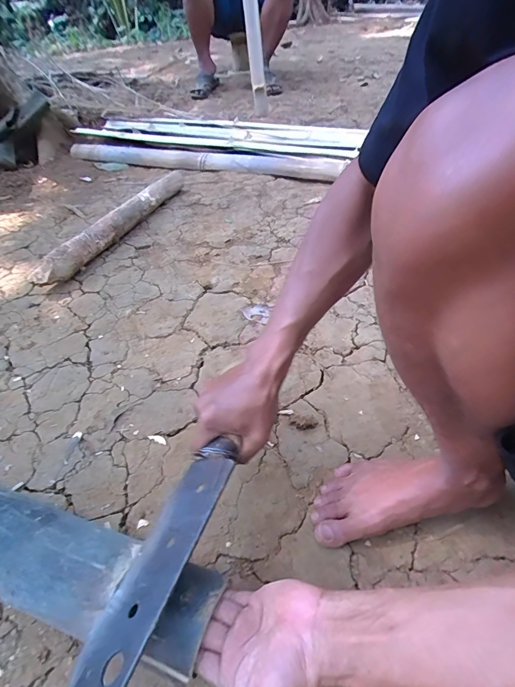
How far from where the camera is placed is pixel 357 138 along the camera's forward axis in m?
1.41

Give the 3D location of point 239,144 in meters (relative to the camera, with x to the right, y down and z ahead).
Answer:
(-0.067, -0.733, 1.342)

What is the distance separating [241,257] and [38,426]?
1.832 ft

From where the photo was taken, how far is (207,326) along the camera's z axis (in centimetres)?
71.6

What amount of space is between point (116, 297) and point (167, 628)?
64.2cm

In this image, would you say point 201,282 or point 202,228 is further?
point 202,228

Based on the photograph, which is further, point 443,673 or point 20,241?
point 20,241

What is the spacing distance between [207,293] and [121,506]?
0.46 meters

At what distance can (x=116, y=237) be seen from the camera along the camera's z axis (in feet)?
3.06

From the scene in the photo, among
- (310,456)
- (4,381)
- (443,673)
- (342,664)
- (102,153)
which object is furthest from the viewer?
(102,153)

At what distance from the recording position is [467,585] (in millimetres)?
225

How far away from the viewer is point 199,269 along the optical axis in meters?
0.87

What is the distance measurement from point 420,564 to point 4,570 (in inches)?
16.78

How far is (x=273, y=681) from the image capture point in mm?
235

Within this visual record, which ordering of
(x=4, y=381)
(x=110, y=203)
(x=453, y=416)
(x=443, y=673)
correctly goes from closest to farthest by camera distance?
(x=443, y=673) < (x=453, y=416) < (x=4, y=381) < (x=110, y=203)

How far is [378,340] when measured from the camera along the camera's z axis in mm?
660

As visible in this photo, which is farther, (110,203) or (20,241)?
(110,203)

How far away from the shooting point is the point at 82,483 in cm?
49.2

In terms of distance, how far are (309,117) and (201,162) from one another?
63.6cm

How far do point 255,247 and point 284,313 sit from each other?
22.35 inches

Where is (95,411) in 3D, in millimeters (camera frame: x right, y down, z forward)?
(-256, 107, 576)

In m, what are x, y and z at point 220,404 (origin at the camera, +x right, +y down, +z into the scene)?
(-0.039, 0.064, 0.378)

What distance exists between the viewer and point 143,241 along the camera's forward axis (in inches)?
37.80
